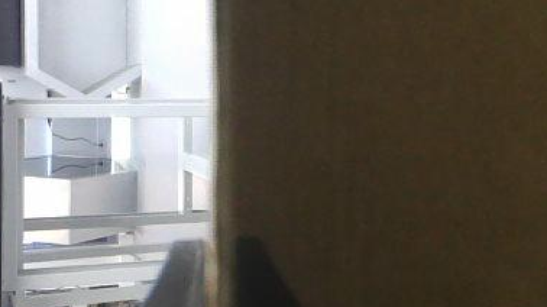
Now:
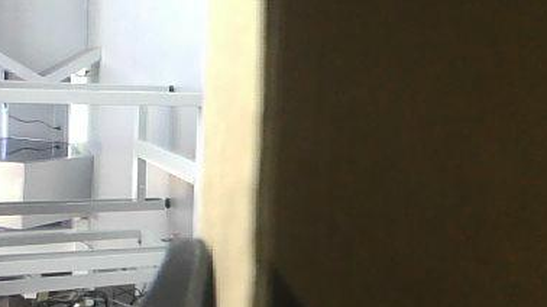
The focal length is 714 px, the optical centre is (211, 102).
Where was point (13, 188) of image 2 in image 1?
[60, 204]
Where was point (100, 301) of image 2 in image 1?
out of view
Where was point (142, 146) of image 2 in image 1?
[187, 159]
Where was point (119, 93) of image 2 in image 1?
[164, 105]
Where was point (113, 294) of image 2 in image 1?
hidden
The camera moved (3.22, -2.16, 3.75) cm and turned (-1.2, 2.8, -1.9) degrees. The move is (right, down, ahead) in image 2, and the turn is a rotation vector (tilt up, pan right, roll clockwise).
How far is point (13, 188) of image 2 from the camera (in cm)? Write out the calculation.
Same point in image 1: (60, 204)
Lens distortion: small
Corrected for the turn = (60, 204) rotated by (1.2, -2.8, 1.9) degrees = (21, 184)
Parallax in x = 21 - 13 = 8 px, too small to triangulate
Depth ~ 510.1 cm
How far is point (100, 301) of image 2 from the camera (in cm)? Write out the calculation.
Same point in image 1: out of view, so can't triangulate
Depth ~ 309.7 cm
